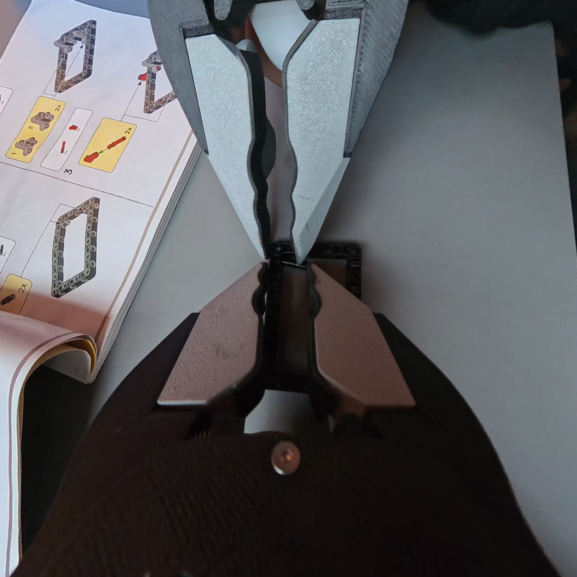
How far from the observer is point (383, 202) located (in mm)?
159

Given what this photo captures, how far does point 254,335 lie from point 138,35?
27.4 centimetres

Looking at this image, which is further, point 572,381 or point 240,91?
point 572,381

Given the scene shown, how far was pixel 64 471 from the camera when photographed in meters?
0.142

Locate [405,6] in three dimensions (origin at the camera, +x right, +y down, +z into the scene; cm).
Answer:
(3.7, -8.8, 7.5)

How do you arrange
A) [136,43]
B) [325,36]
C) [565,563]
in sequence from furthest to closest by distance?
[136,43]
[565,563]
[325,36]

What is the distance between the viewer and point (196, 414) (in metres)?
0.062

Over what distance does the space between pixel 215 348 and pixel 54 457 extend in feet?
0.509

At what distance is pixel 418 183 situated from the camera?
15.9 centimetres

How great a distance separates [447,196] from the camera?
15.6cm

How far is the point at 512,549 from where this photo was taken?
41 mm

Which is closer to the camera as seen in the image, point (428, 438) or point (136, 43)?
point (428, 438)

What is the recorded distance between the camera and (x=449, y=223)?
0.153 metres

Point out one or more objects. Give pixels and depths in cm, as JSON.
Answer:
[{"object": "white bench", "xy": [453, 218], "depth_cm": 15.3}, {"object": "open instruction booklet", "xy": [78, 187], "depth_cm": 17.5}]

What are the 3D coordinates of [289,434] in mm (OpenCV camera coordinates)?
(0, 83, 137)

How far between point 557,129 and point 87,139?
0.328m

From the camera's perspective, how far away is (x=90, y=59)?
197mm

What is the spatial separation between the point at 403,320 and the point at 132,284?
0.566 feet
